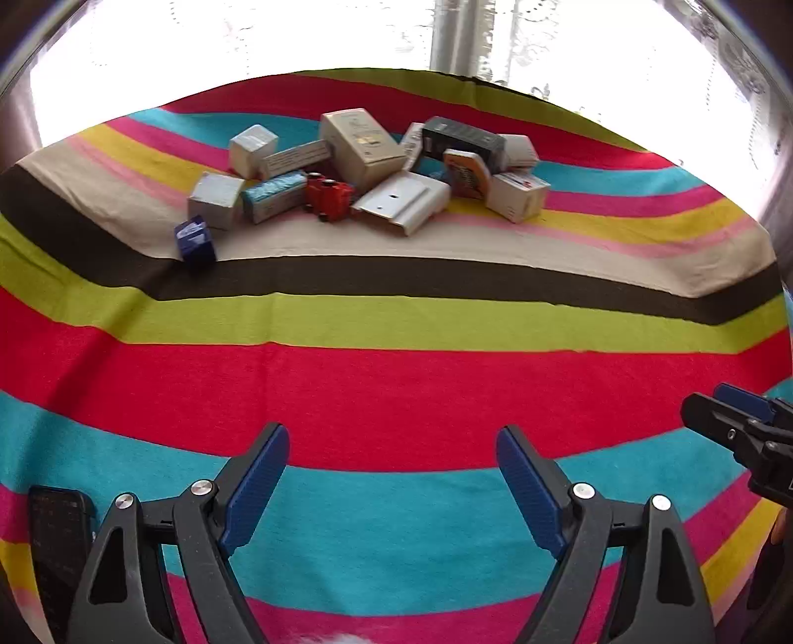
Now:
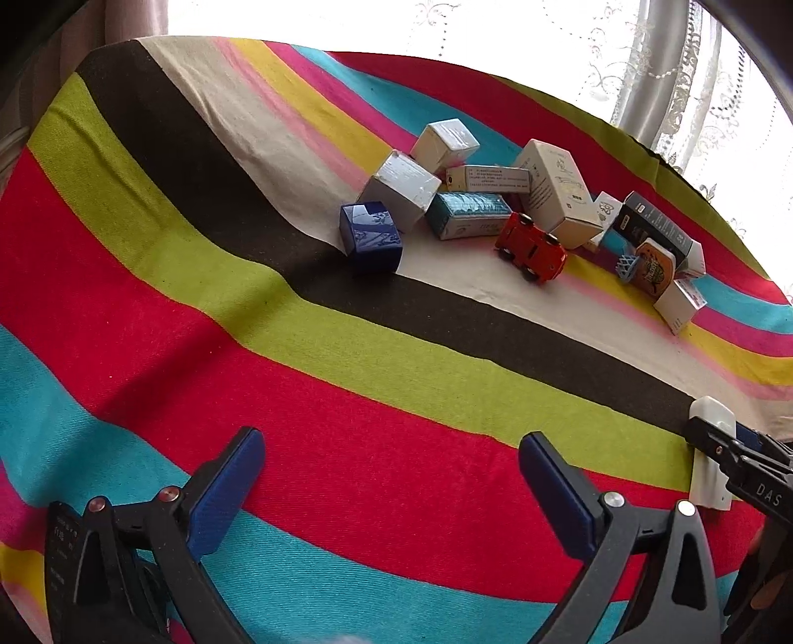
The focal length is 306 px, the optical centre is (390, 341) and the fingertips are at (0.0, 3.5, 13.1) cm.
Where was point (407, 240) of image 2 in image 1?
[230, 234]
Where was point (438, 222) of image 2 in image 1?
[250, 211]
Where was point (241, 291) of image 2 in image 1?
[115, 306]
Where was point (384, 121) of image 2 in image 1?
[206, 149]
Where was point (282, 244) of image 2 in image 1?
[139, 269]
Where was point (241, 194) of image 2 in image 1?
[107, 247]
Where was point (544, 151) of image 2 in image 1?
[337, 119]
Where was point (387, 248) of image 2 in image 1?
[200, 246]
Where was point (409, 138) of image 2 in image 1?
[227, 154]
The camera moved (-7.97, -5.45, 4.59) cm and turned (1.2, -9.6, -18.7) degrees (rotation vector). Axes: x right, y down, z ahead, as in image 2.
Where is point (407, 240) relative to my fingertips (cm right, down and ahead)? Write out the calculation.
Same point in image 1: (230, 234)
Lens distortion: too large to triangulate
Estimated depth: about 21.4 cm
Right of the camera: about 1.3 cm
Down from the camera: about -7.3 cm
From the fingertips = (right, down, depth) - fingertips = (1.3, -7.3, 21.4) - (0.0, 3.5, 13.1) = (1.3, -10.8, 8.3) cm
Between the fingers? no
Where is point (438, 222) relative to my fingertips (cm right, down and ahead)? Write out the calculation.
Same point in image 1: (250, 211)
Lens distortion: too large to triangulate
Estimated depth: about 21.6 cm
Right of the camera: about 3.6 cm
Down from the camera: about -9.0 cm
From the fingertips = (right, down, depth) - fingertips = (3.6, -9.0, 21.6) - (0.0, 3.5, 13.1) = (3.6, -12.5, 8.5) cm
Between the fingers? no
